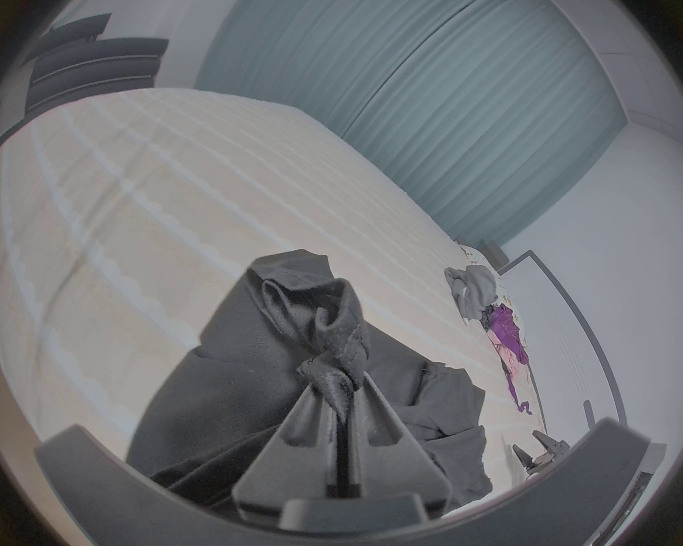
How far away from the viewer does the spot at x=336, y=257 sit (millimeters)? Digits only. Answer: 284
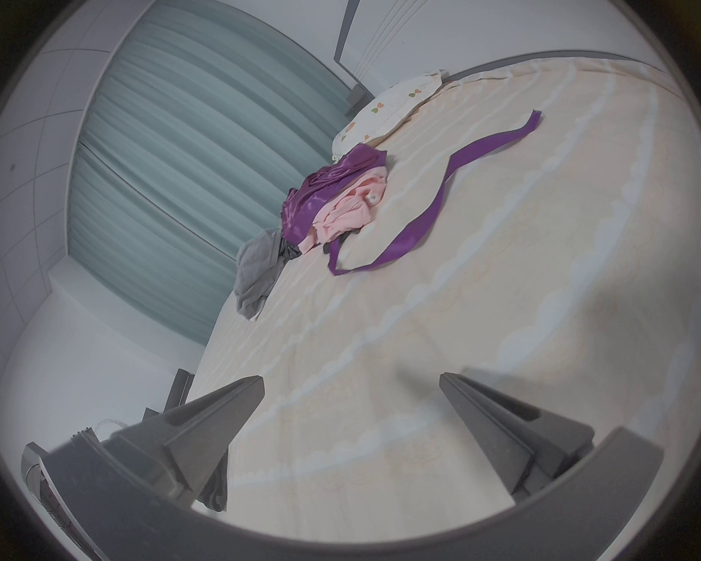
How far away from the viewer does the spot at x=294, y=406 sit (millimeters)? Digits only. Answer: 181
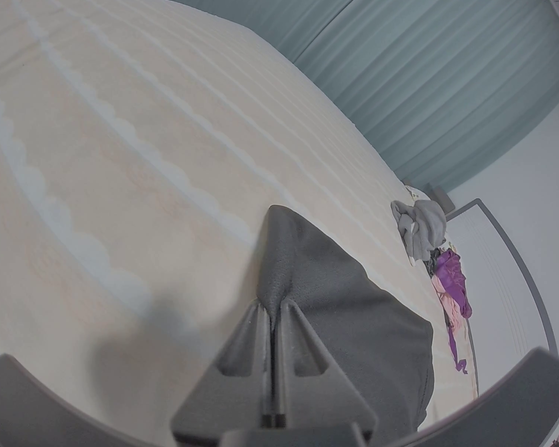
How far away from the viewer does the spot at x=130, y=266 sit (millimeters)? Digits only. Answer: 84
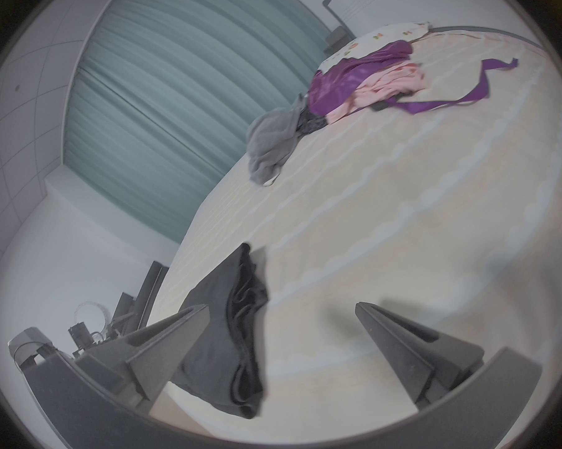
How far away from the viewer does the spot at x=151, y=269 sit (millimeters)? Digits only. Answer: 1935
